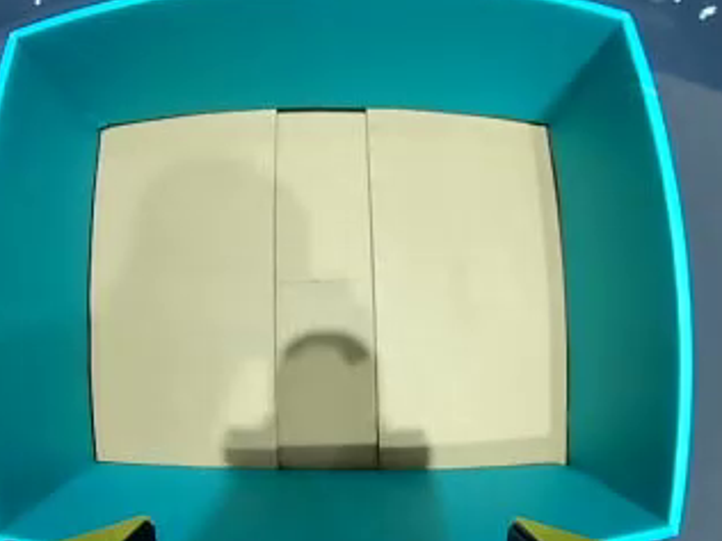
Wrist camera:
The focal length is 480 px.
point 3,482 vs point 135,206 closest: point 3,482
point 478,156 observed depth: 353 mm
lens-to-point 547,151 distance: 357 mm
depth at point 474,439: 320 mm
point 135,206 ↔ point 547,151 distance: 317 mm
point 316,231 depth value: 338 mm
